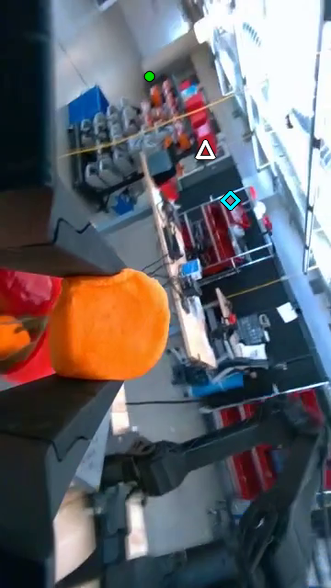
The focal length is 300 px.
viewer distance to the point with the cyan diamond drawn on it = 4.72 m
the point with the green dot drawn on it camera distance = 4.96 m
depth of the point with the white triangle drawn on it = 2.66 m
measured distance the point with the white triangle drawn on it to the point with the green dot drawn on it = 3.36 m
